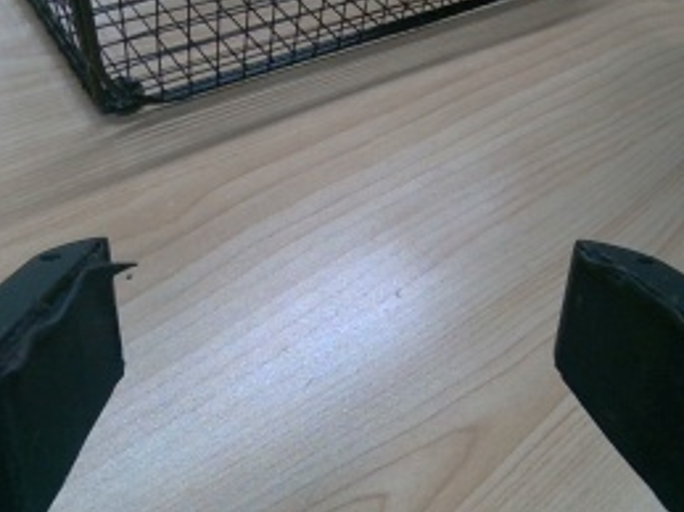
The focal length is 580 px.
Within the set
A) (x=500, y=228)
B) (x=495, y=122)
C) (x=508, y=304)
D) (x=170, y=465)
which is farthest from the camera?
(x=495, y=122)

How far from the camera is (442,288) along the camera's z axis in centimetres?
21.9

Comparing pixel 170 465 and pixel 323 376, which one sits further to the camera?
pixel 323 376

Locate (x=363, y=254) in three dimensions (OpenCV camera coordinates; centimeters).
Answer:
(0.8, 0.0, 22.1)

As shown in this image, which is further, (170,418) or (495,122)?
(495,122)

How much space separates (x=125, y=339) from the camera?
183 mm

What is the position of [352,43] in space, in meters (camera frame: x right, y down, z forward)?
(0.005, -0.106, 0.290)

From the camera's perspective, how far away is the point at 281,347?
0.192 m

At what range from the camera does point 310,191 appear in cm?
23.4

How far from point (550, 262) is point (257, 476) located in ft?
0.471

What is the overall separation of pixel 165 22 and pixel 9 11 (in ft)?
0.233

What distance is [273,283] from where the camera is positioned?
0.206 metres

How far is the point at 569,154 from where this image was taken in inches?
10.92

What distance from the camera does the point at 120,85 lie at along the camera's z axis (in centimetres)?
23.6

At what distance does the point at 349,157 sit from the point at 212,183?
0.199 feet

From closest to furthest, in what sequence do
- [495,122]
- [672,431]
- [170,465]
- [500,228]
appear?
[672,431]
[170,465]
[500,228]
[495,122]

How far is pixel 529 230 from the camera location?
9.62 inches

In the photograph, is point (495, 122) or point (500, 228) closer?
point (500, 228)

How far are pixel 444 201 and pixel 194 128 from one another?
11.0 centimetres

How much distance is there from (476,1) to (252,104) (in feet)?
0.514

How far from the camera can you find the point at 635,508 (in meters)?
0.185

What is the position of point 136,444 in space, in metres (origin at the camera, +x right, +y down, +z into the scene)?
(-0.062, 0.056, 0.165)

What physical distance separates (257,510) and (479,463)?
7.2 cm
